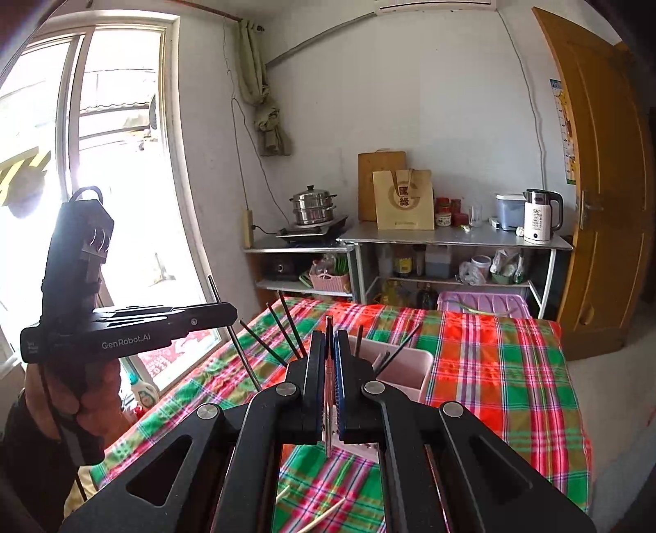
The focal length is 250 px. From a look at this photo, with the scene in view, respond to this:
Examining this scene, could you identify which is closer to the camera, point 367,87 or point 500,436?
point 500,436

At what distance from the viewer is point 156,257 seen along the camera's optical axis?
3081 millimetres

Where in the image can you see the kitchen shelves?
[410, 246]

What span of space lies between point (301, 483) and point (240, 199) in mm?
1526

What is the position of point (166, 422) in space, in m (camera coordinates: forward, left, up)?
(0.351, 0.307, -0.284)

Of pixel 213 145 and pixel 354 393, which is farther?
pixel 213 145

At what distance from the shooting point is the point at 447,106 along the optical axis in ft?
3.671

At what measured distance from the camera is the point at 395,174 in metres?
1.187

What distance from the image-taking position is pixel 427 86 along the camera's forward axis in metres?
1.114

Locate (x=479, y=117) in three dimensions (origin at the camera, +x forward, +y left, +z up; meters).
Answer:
(1.053, -0.898, 0.924)

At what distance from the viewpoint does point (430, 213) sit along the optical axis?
1207mm

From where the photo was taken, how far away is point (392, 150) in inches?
54.83

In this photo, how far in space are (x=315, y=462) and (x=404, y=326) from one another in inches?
14.22

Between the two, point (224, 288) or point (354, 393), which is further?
point (224, 288)

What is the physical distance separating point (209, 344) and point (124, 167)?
2.160 metres

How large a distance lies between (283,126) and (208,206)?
2.748 feet

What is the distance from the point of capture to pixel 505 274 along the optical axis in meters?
1.207

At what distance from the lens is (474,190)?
125.4 cm
